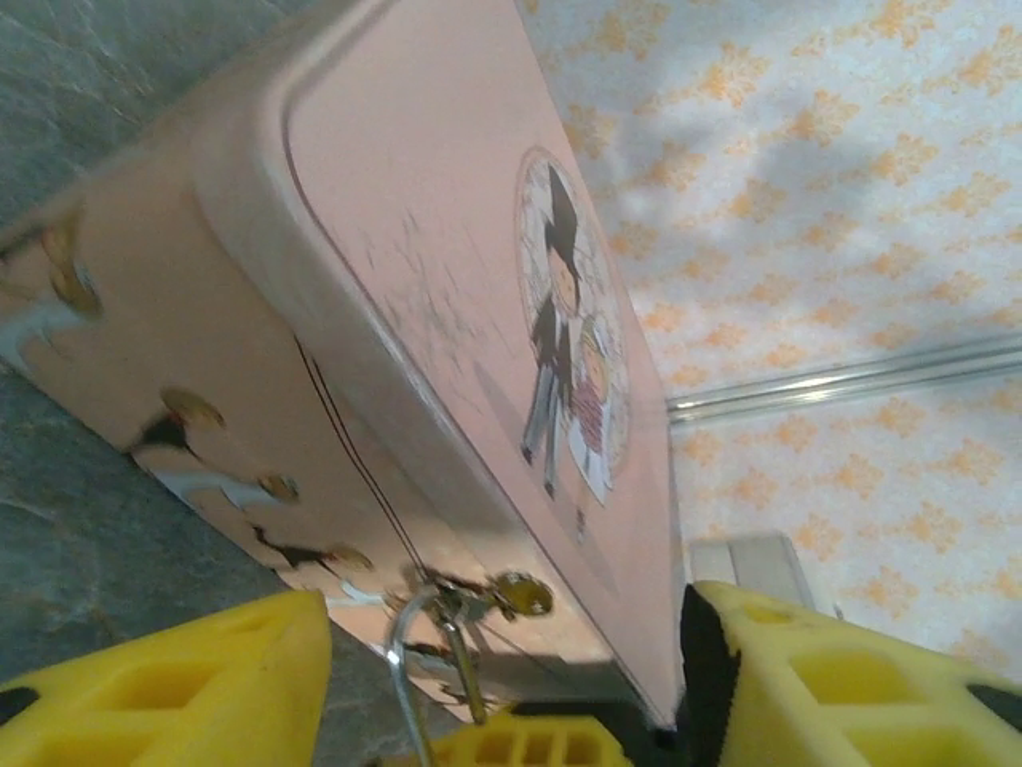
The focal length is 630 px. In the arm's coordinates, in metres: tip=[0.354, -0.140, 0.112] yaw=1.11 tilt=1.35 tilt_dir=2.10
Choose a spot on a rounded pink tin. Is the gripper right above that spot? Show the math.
Rounded pink tin: pixel (433, 240)
Spot straight below the gripper: (68, 648)
Error right in the image ~ -0.009 m (measured in the arm's xy plane; from this camera angle, the point appears right of the landing spot)
Error up in the image ~ 0.070 m
Image right, in the arm's axes = (cos(yaw), sin(yaw)) = (cos(1.11), sin(1.11)) = (0.445, 0.896)
Image up, in the arm's axes = (-sin(yaw), cos(yaw)) = (-0.896, 0.445)
Move = error right * image right + error up * image up = -0.009 * (0.445, 0.896) + 0.070 * (-0.896, 0.445) = (-0.067, 0.023) m
New position = tip + move = (0.354, -0.140) + (-0.067, 0.023) = (0.287, -0.117) m
Distance to move = sqrt((-0.067)**2 + 0.023**2) = 0.071 m
Lined up (within 0.02 m)? 0.071 >= 0.02, so no
